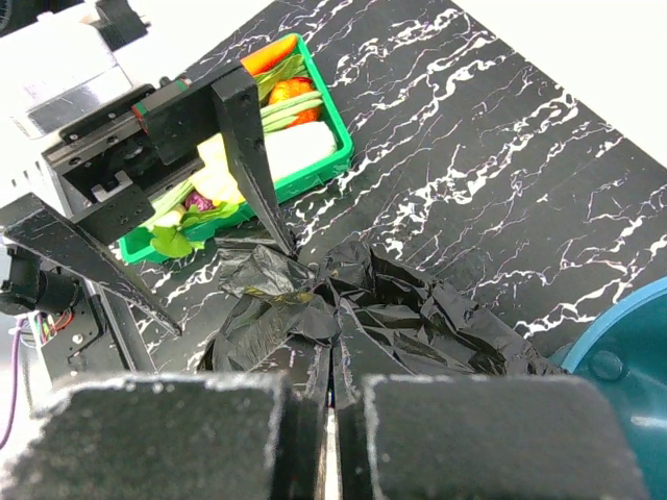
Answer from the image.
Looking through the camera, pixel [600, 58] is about 539 mm away.
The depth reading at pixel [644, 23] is 519 mm.
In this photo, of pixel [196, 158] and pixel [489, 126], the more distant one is pixel [489, 126].
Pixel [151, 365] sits 599 mm from the camera.
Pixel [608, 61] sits 534 mm from the camera.
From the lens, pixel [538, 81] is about 570 mm away.
